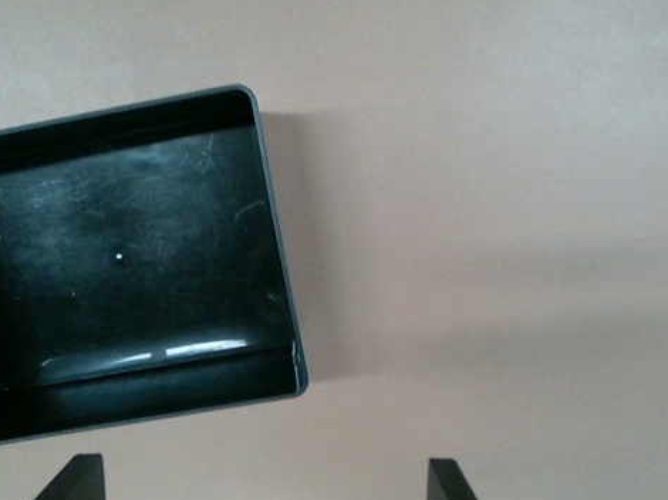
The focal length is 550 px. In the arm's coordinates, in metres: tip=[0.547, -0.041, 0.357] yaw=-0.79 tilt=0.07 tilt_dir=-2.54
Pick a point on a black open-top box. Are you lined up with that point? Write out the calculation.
Black open-top box: at (74, 273)
Spot straight below the gripper: (296, 267)
Error right in the image: about -0.207 m
Error up in the image: about -0.003 m
Image right, in the arm's axes = (cos(yaw), sin(yaw)) = (cos(-0.79), sin(-0.79)) = (0.704, -0.710)
Image up, in the arm's axes = (-sin(yaw), cos(yaw)) = (0.710, 0.704)
Move = error right * image right + error up * image up = -0.207 * (0.704, -0.710) + (-0.003) * (0.710, 0.704) = (-0.148, 0.145) m
New position = tip + move = (0.547, -0.041) + (-0.148, 0.145) = (0.399, 0.104) m
Distance to move = sqrt((-0.148)^2 + 0.145^2) = 0.207 m
Lined up (within 0.02 m)? 0.207 >= 0.02, so no
